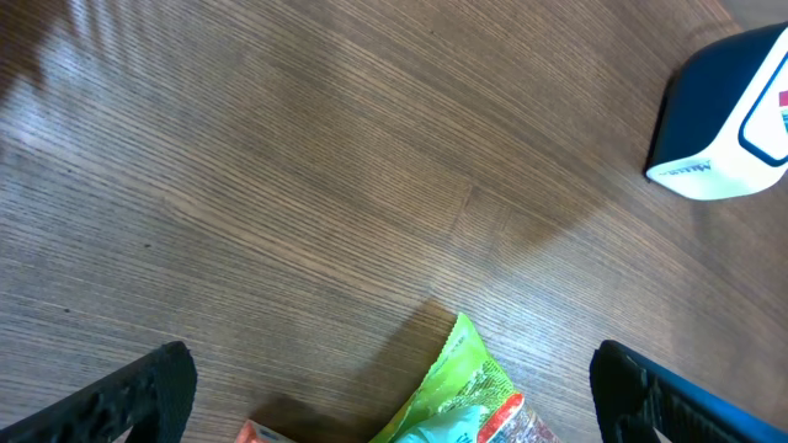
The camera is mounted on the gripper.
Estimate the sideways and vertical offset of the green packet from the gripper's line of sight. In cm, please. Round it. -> right 5; down 14
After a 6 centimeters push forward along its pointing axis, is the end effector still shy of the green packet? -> yes
